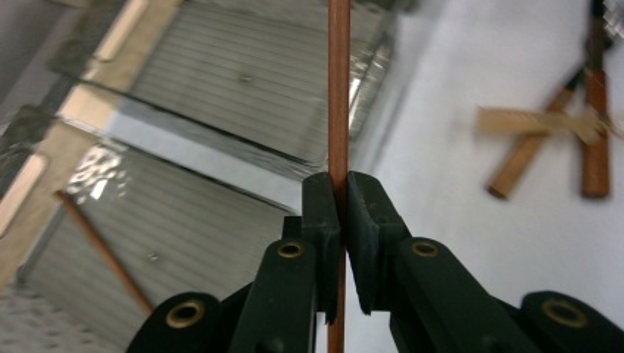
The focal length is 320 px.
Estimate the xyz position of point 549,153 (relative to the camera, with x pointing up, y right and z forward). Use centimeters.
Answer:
(1.7, 18.1, 23.9)

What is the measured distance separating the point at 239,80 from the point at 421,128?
0.18 m

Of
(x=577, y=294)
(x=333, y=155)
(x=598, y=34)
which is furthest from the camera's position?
(x=598, y=34)

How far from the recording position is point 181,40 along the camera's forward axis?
34.6 cm

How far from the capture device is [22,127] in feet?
0.86

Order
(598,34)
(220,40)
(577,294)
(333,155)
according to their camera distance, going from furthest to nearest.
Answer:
(220,40) > (598,34) > (577,294) > (333,155)

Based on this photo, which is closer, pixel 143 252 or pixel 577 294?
pixel 577 294

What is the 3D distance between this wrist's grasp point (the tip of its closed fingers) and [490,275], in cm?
17.3

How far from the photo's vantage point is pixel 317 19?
0.31m

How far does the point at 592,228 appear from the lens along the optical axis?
0.22 meters

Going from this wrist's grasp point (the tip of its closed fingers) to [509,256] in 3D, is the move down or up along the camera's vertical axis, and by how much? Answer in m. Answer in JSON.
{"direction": "down", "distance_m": 0.050}

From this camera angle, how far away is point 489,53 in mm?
272

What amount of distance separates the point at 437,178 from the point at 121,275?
0.898ft

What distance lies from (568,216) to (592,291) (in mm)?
50

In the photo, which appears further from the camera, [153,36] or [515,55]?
[153,36]

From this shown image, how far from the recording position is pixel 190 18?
35.3 centimetres

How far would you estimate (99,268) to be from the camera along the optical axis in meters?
0.28

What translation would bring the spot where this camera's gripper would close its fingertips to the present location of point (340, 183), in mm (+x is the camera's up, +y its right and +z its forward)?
(5, -2, -18)

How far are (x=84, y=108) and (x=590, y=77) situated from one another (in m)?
0.46

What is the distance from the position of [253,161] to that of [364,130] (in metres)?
0.10

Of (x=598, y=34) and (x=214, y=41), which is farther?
(x=214, y=41)

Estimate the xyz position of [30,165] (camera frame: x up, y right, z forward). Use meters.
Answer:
(0.009, -0.248, 0.280)

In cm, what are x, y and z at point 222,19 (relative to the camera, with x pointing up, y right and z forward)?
(16.9, -9.4, 34.3)

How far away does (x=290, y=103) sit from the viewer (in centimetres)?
29.4

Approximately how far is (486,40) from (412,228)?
0.18m

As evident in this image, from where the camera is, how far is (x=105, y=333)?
0.26 meters

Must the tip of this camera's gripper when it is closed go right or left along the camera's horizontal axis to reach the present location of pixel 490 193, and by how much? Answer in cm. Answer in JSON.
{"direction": "right", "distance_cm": 12.5}
